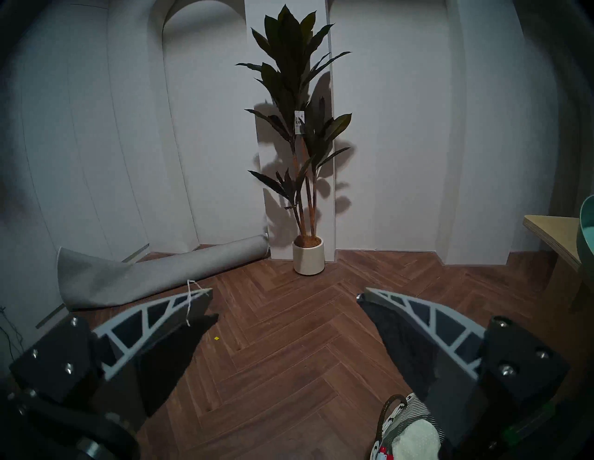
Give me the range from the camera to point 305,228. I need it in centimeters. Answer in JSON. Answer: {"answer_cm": 159.7}
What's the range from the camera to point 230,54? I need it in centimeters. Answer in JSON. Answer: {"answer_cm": 144.5}
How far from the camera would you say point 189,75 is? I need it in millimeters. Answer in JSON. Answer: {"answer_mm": 1559}
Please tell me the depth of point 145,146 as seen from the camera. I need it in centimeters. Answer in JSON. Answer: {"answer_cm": 165.8}
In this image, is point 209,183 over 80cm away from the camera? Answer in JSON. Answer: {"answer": true}
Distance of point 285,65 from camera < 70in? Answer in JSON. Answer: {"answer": true}
